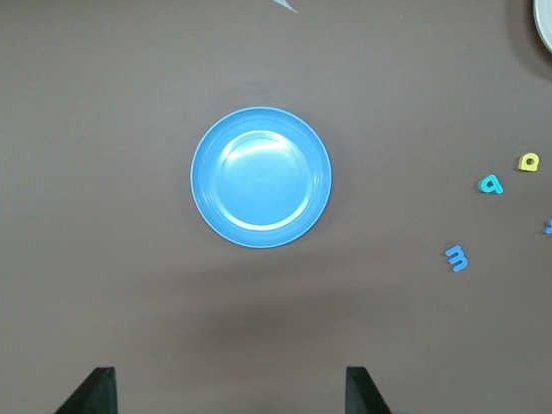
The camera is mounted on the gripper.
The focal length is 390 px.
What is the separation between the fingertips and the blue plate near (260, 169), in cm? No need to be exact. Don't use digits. Forty-three centimetres
